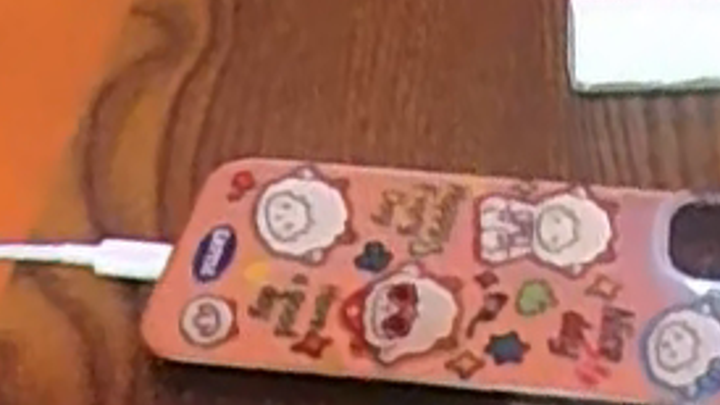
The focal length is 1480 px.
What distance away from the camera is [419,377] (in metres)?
0.302

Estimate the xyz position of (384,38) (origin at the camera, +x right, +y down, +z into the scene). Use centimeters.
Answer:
(0.7, -4.5, 40.8)

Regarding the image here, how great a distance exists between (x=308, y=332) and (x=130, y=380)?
0.124 ft

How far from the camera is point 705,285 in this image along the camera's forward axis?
31.4 centimetres

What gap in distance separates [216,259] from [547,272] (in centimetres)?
7.3

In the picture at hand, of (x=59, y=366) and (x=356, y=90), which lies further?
(x=356, y=90)

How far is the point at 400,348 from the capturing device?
0.305 m

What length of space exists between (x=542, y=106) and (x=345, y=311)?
0.344 feet

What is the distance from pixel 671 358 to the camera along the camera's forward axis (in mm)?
297

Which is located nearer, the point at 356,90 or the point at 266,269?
the point at 266,269

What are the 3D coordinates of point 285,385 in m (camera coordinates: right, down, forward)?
(-0.015, 0.038, 0.306)

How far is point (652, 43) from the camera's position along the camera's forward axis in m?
0.378

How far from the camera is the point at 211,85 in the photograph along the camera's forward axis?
0.385 meters

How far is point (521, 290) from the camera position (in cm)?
31.7

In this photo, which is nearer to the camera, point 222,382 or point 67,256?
point 222,382

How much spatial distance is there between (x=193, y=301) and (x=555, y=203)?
8.4 cm

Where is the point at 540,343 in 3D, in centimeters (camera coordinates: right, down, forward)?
(3.7, 2.9, 30.4)

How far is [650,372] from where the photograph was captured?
0.295 m

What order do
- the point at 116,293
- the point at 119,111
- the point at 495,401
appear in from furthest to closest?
the point at 119,111
the point at 116,293
the point at 495,401

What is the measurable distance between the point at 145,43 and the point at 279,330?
0.119 m

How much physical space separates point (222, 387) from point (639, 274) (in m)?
0.093

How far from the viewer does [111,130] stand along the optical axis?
0.382 metres

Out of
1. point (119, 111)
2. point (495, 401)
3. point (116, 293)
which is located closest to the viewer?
point (495, 401)
